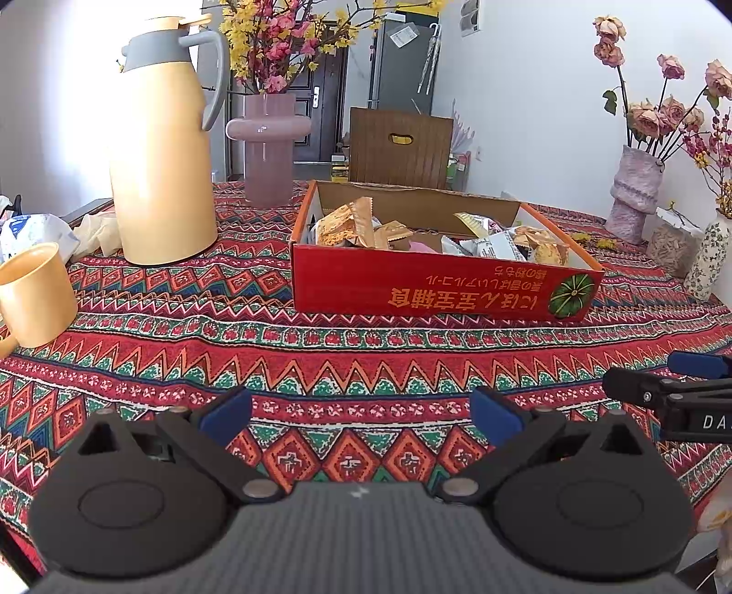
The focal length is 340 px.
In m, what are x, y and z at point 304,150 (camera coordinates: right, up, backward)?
(-0.775, 2.120, -4.300)

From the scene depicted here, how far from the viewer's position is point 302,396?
0.755ft

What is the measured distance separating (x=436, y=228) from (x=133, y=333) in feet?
1.393

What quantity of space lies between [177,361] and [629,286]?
61.6 cm

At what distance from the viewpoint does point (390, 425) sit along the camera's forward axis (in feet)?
0.707

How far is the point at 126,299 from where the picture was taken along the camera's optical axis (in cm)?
30.4

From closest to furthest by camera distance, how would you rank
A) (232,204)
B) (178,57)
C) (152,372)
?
(152,372) < (178,57) < (232,204)

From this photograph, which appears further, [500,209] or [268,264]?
[500,209]

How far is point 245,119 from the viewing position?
0.472 m

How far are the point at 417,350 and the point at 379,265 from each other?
0.078 m

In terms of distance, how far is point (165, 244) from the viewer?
35.6 cm

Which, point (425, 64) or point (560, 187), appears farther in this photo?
point (425, 64)

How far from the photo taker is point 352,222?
0.924ft

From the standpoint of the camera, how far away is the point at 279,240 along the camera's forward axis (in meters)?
0.440

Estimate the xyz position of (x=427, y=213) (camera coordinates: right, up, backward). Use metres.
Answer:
(0.096, 0.135, -0.486)

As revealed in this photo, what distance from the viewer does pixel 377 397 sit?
23.5cm

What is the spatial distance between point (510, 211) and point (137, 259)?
21.13 inches

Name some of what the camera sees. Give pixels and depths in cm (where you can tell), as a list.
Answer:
- tall yellow thermos jug [160,151]: 30.2 cm
- patterned tablecloth [320,357]: 26.5 cm
- yellow mug [32,293]
- pink vase [268,146]: 50.4 cm
- shallow red cardboard box [439,288]: 29.9 cm
